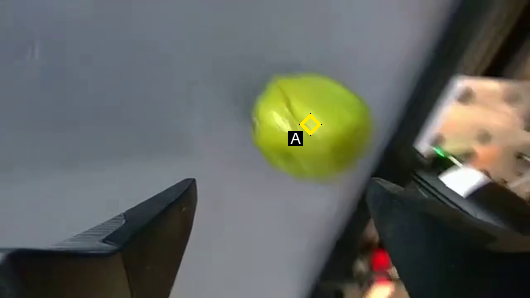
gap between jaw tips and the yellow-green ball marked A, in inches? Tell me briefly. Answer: Around 1.2 inches, I'd say.
